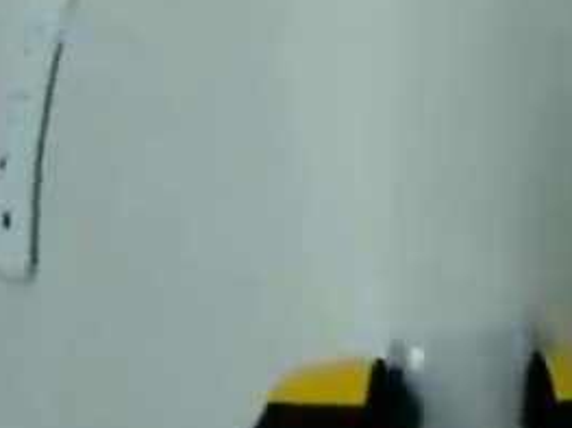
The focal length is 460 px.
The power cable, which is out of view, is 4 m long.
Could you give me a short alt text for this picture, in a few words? Yellow and black gripper over pale surface
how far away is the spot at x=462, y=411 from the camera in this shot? The distance from the camera to the spot at x=462, y=411 is 9 centimeters.
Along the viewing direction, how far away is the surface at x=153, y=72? Along the camera's viewing axis, the surface at x=153, y=72 is 20 centimeters out.
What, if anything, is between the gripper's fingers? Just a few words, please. Nothing clearly visible
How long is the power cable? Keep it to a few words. 4 m
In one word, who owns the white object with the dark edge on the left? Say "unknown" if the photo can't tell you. Unknown
